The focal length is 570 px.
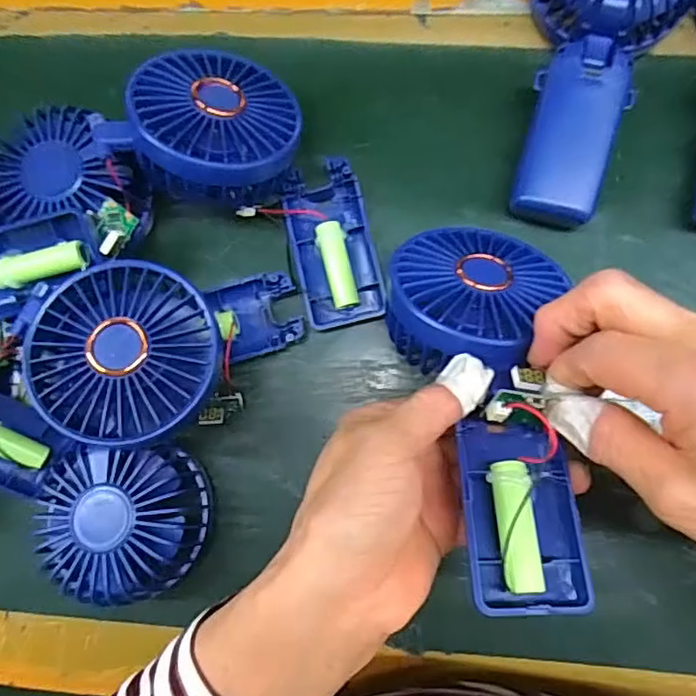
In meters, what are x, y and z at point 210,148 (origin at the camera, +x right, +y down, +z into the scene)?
(-0.066, -0.096, 0.273)

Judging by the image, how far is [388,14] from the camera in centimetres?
33.9

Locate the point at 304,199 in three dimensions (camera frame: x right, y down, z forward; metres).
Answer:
(-0.025, -0.086, 0.327)

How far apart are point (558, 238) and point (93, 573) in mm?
301

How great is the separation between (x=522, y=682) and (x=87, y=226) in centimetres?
31.8

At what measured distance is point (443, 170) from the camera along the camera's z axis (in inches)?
12.96

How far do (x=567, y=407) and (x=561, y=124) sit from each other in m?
0.161

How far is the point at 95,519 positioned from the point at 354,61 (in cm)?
29.1

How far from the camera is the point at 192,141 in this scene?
0.271 meters

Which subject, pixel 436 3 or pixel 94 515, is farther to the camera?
pixel 436 3

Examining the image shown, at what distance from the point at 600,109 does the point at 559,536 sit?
0.704 ft

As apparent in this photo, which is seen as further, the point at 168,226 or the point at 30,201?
the point at 168,226

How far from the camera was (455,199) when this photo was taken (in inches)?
12.91

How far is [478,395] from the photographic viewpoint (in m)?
0.222

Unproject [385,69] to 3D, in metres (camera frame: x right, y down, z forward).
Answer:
(0.022, -0.165, 0.334)

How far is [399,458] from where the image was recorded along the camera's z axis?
201 millimetres

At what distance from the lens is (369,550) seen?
0.192 m

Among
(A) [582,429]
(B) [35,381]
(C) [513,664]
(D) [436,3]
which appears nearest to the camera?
(A) [582,429]

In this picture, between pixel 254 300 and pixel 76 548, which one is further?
pixel 254 300

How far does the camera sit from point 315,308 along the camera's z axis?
0.318m

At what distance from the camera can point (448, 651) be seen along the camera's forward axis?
299mm

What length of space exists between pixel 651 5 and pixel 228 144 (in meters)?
0.223

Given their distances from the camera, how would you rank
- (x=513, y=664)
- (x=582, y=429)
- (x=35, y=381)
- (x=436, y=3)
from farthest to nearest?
(x=436, y=3) → (x=513, y=664) → (x=35, y=381) → (x=582, y=429)
